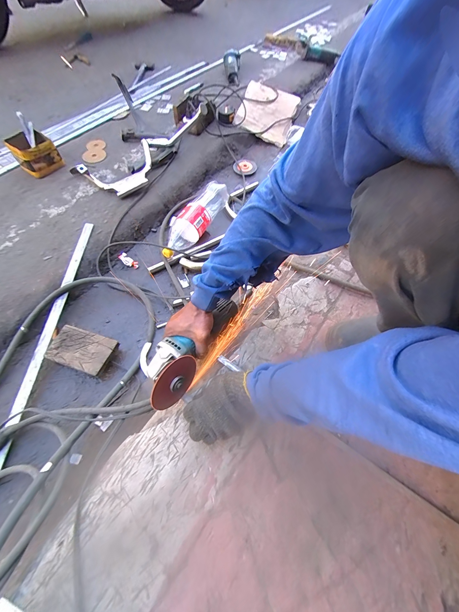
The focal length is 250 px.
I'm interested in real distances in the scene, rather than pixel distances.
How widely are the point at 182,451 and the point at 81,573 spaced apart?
19.5 cm

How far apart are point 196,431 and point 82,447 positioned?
12.71 inches

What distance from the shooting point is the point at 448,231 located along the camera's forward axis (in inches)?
6.56

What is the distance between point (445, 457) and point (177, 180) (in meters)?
1.011

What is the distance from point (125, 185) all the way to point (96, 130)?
42.0 centimetres

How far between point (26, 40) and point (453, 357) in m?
2.473

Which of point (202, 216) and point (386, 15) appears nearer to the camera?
point (386, 15)

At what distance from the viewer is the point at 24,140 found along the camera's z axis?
0.844 metres

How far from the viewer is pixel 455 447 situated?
148 mm

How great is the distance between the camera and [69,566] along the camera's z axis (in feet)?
1.173

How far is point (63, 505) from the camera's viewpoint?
47.9 cm

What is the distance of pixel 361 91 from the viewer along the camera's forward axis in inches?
7.60

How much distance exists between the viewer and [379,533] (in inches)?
15.18

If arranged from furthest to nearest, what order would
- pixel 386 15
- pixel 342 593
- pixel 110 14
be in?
pixel 110 14
pixel 342 593
pixel 386 15

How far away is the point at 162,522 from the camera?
38.2cm

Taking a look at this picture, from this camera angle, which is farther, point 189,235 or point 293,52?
point 293,52

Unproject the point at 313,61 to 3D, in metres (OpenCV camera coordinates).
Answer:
(0.501, -1.466, 1.512)

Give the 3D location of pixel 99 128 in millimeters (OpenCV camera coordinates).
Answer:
(-535, -730, 1040)

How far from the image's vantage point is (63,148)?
0.945 metres

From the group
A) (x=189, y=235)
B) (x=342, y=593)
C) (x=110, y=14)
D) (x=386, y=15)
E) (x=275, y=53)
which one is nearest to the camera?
(x=386, y=15)

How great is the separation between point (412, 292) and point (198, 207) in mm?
703

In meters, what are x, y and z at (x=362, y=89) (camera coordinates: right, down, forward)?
(0.102, -0.165, 0.192)

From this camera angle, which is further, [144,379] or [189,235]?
[189,235]
